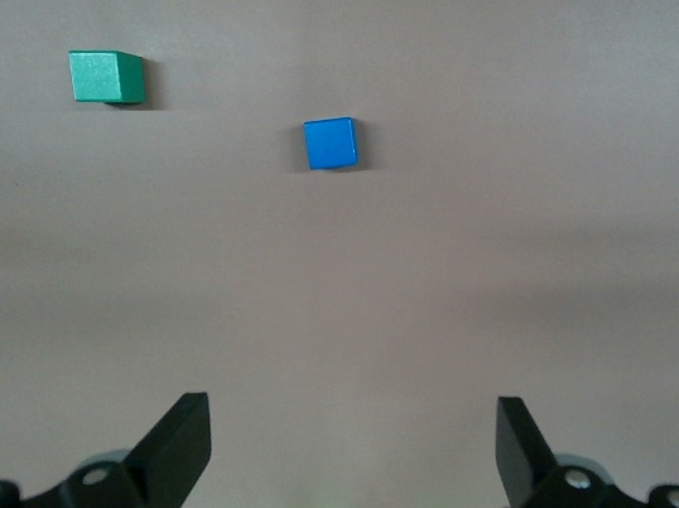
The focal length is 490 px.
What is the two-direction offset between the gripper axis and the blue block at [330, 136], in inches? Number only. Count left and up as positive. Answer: 1.9, 4.6
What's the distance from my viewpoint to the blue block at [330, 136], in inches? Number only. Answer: 19.9
